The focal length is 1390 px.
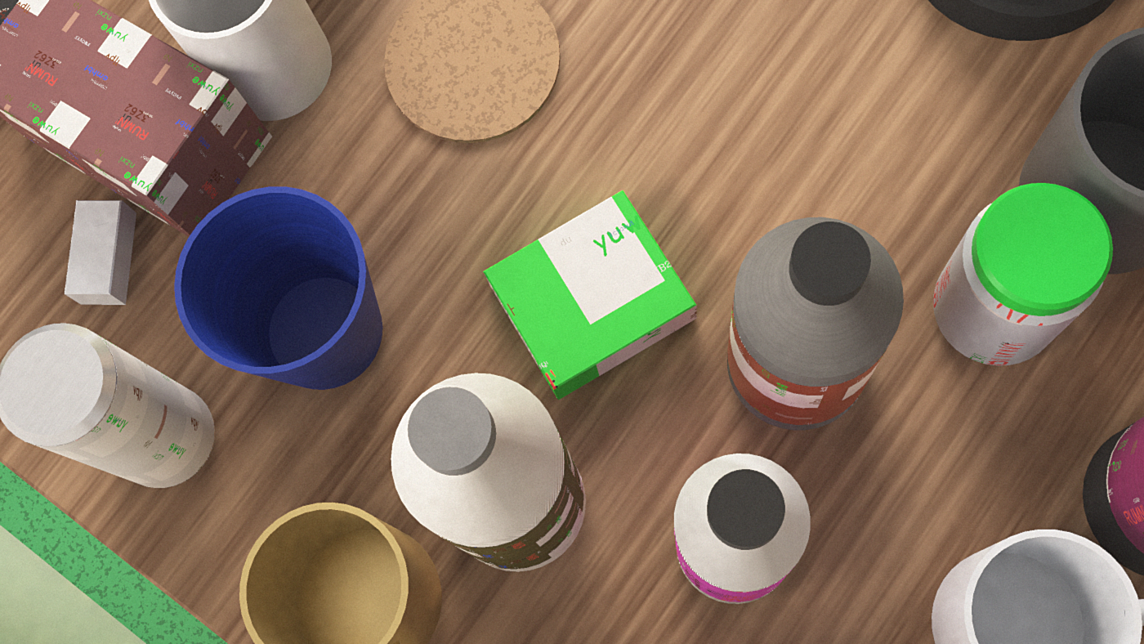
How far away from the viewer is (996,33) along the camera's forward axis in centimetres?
72.1

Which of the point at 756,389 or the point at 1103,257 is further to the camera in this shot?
the point at 756,389

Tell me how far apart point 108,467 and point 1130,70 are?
1.667 ft

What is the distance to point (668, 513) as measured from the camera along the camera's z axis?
0.680 meters

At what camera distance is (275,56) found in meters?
0.692

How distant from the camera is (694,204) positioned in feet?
2.361

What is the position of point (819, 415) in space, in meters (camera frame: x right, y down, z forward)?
(0.116, 0.044, 0.651)

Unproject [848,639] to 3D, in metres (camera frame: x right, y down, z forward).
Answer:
(0.131, 0.150, 0.658)

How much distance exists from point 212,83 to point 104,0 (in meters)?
0.148

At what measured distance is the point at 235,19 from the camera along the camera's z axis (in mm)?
757

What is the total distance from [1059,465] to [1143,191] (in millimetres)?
147

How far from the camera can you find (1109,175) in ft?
1.960

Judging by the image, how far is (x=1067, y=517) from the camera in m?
0.664

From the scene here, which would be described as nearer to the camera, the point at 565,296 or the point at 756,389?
the point at 756,389

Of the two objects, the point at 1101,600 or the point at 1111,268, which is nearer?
the point at 1101,600

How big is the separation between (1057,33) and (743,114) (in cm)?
16.7

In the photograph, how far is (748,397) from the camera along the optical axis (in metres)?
0.664
